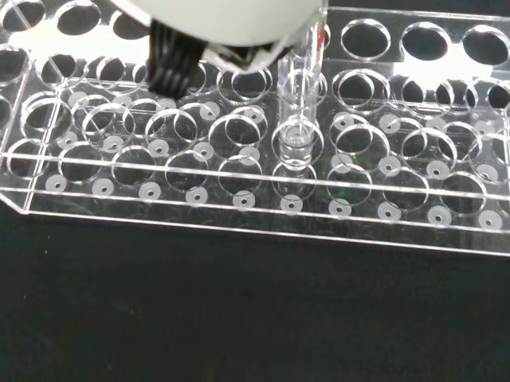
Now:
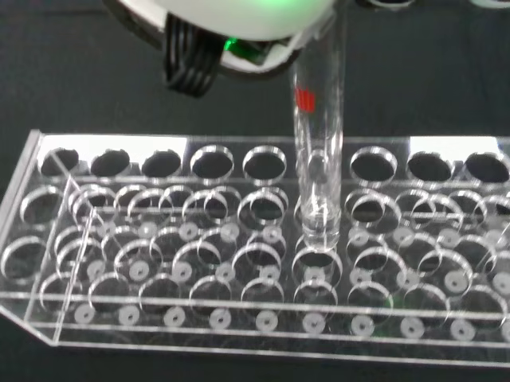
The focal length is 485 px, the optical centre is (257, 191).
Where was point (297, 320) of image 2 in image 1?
[275, 198]
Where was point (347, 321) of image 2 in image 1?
[324, 202]
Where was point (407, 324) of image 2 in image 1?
[384, 209]
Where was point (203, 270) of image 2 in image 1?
[180, 145]
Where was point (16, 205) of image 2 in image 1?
out of view
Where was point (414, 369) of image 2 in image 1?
[384, 250]
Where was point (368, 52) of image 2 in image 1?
out of view
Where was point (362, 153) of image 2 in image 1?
[355, 24]
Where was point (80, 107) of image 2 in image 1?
out of view
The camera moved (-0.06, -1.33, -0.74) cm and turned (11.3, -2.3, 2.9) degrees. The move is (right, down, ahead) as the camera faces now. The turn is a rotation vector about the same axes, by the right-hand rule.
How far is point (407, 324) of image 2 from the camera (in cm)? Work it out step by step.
Same point in image 1: (384, 209)
Lens distortion: small
With the camera's turn undone = (384, 209) rotated by (-11.3, 2.3, -2.9) degrees = (412, 300)
Disparity in y = 300 − 324 = -24 px
Pixels from centre = 300 − 191 = 109 px
Depth = (focal length × move down − pixels from centre × move ahead) / disparity = (485 × (-1.33) − 109 × (-0.74)) / (-24) = (-645.05 − (-80.66)) / (-24) = -564.39 / (-24) = 23.5 cm
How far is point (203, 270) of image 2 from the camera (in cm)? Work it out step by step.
Same point in image 1: (180, 145)
Lens distortion: small
With the camera's turn undone = (180, 145) rotated by (-11.3, 2.3, -2.9) degrees = (200, 244)
Disparity in y = 244 − 270 = -26 px
Pixels from centre = 244 − 191 = 53 px
Depth = (focal length × move down − pixels from centre × move ahead) / disparity = (485 × (-1.33) − 53 × (-0.74)) / (-26) = (-645.05 − (-39.22)) / (-26) = -605.83 / (-26) = 23.3 cm
